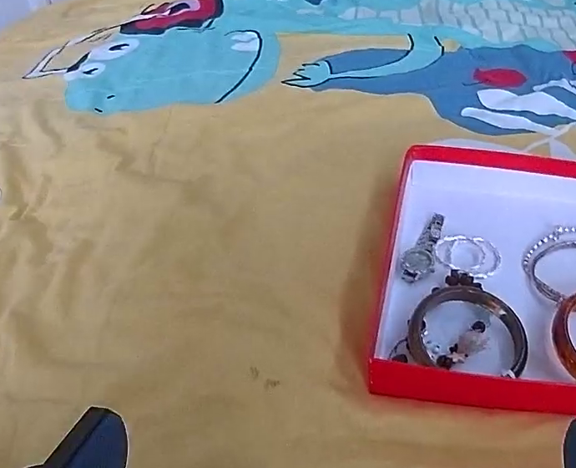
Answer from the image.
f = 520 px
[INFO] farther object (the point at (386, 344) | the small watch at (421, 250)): small watch at (421, 250)
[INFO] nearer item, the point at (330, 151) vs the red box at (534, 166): red box at (534, 166)
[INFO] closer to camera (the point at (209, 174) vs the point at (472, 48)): point at (209, 174)
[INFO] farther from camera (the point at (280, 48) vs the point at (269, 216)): point at (280, 48)
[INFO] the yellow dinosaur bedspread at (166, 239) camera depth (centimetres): 41.9
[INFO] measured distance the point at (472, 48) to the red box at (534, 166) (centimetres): 31.2
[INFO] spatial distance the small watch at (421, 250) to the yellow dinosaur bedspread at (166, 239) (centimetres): 20.5
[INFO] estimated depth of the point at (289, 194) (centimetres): 44.1
